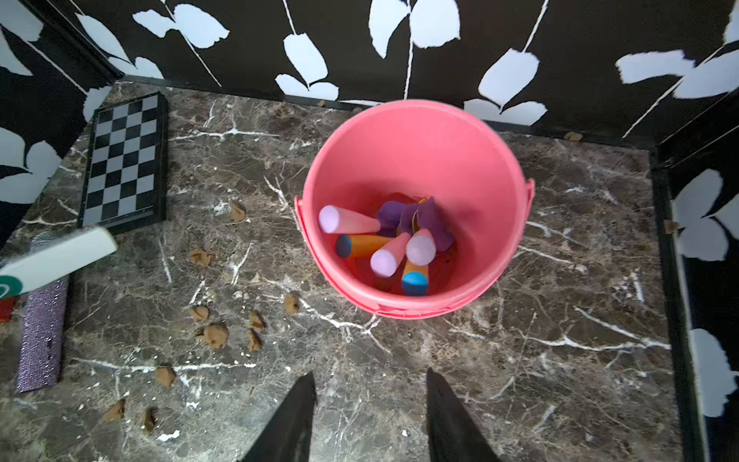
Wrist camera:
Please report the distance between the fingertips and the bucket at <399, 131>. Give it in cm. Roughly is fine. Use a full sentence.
Right now, the bucket at <399, 131> is 26cm from the gripper tips.
